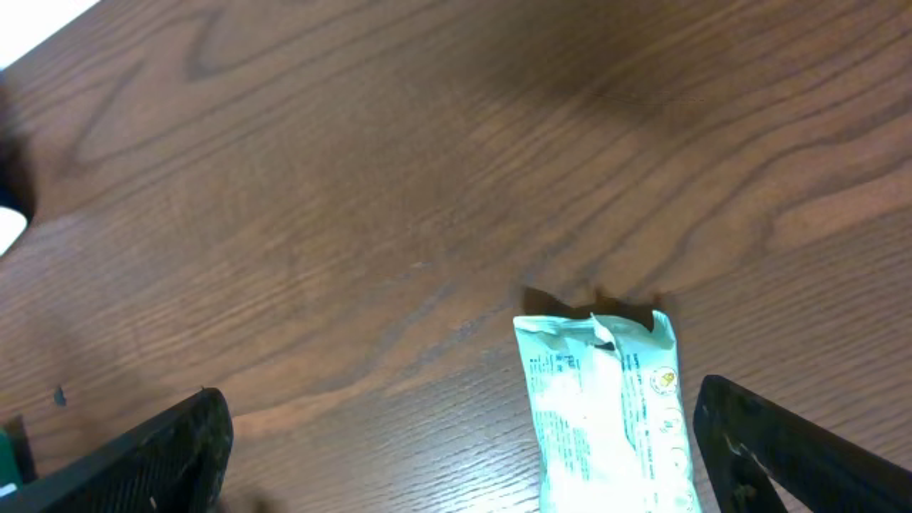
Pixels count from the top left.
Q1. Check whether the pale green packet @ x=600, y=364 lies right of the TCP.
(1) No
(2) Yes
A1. 2

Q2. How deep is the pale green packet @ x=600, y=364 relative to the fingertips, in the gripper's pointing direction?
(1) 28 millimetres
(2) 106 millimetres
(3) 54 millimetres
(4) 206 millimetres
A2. 2

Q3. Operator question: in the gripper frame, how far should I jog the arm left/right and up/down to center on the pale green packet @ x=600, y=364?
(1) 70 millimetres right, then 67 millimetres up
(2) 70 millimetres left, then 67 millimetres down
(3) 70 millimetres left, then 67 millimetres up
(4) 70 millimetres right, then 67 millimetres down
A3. 4

